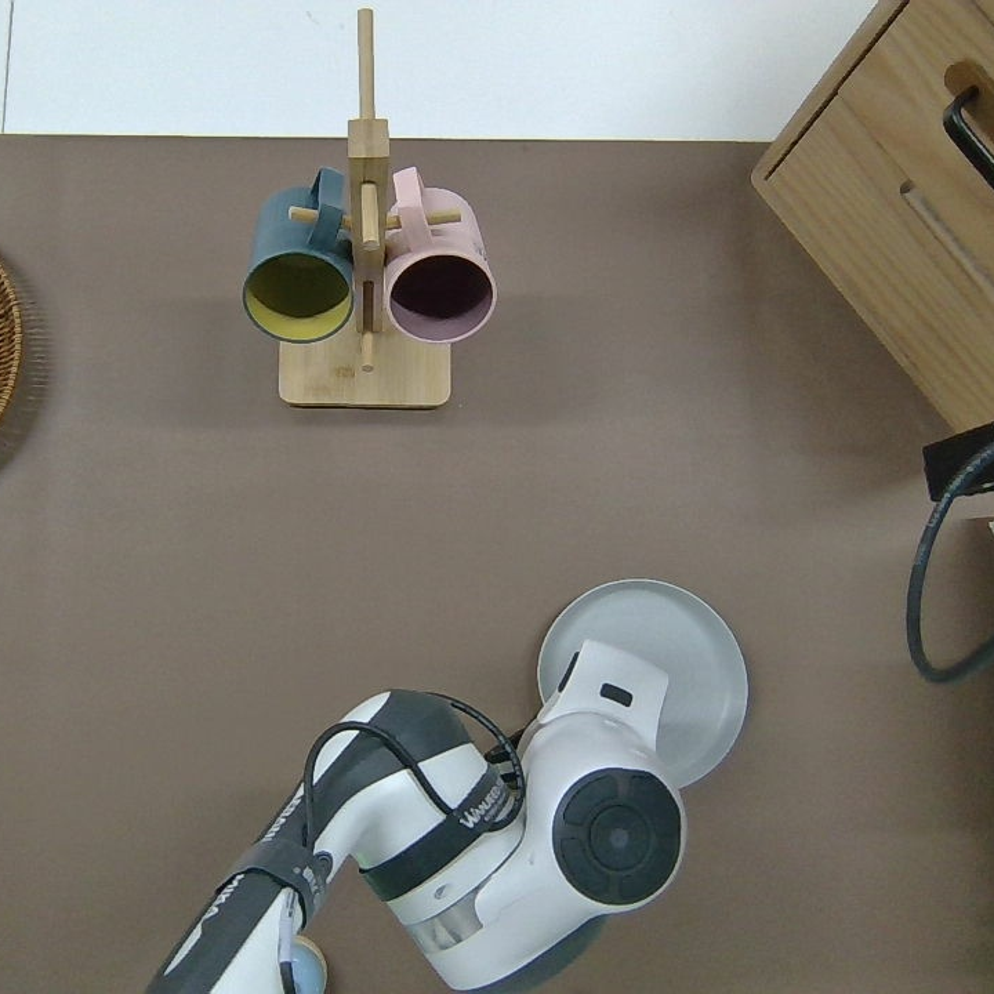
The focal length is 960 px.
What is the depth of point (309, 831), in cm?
49.2
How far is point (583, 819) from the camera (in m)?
0.492
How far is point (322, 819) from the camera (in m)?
0.500
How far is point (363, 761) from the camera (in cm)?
52.6
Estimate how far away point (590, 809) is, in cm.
49.3
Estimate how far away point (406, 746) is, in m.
0.536
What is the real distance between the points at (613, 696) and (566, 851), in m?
0.167
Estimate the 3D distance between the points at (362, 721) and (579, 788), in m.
0.130
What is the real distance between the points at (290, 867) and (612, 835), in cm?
16.4
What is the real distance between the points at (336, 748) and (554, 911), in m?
0.146
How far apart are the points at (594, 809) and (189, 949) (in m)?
0.210
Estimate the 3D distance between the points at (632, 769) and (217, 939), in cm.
22.4
